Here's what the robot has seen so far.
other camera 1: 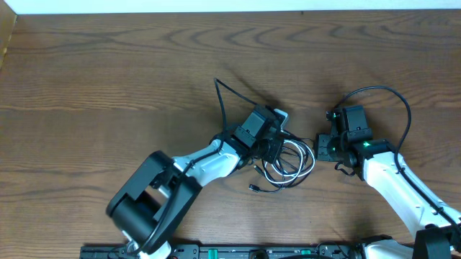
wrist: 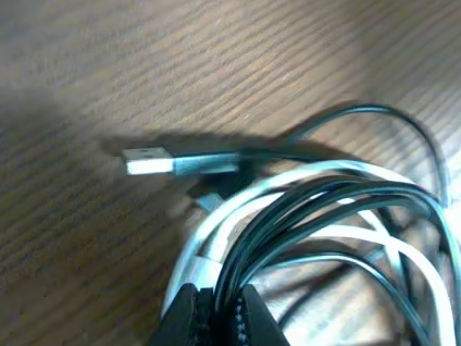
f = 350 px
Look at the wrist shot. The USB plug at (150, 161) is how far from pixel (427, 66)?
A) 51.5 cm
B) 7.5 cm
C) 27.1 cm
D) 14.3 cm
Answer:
D
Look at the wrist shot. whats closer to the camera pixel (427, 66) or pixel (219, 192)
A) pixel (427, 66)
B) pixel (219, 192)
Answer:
B
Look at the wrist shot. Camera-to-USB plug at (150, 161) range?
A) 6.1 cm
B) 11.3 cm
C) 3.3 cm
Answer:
B
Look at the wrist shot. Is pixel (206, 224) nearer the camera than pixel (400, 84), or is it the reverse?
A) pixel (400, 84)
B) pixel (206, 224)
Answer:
B
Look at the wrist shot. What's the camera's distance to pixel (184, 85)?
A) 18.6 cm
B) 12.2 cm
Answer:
B
